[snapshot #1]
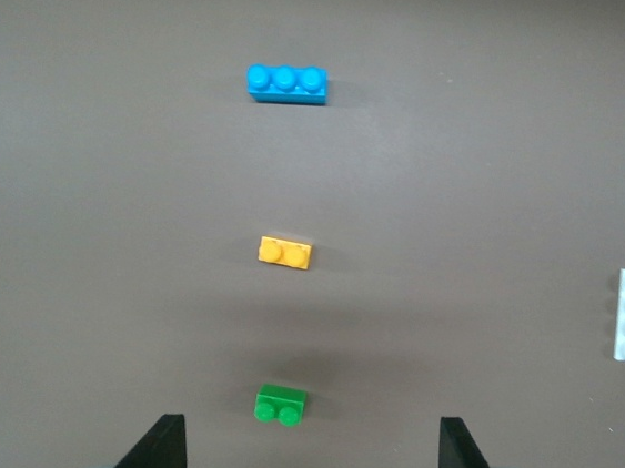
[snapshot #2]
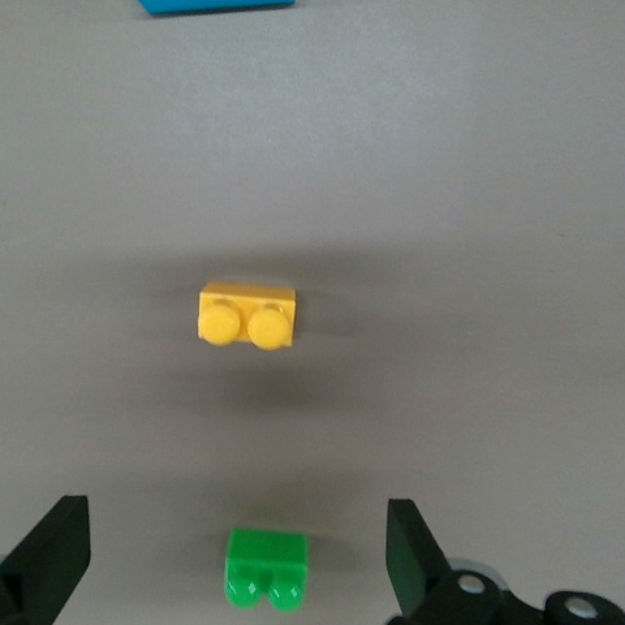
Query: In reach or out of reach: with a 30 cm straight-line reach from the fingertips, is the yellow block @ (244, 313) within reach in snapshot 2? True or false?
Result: true
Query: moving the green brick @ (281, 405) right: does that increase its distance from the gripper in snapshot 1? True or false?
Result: false
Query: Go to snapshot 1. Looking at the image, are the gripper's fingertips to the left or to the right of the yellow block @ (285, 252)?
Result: right
